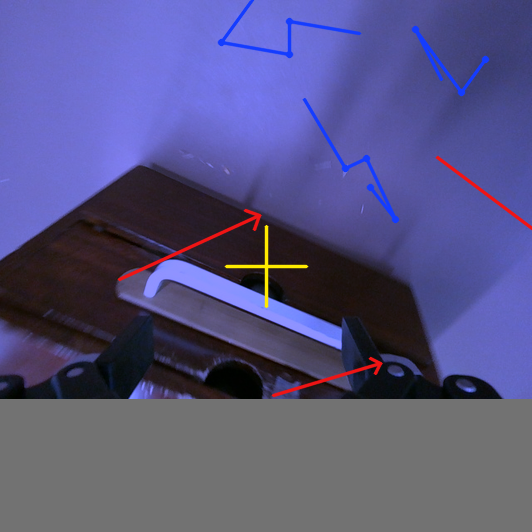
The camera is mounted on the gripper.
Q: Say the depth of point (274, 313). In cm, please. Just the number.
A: 21.3
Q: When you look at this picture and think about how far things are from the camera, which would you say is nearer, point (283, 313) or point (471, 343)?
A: point (283, 313)
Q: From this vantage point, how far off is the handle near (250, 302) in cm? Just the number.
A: 21.3
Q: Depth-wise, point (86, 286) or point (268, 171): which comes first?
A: point (86, 286)
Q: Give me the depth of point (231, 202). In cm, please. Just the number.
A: 36.3
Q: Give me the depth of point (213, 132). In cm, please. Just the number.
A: 32.8
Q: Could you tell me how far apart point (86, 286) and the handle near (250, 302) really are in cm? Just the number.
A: 10.7
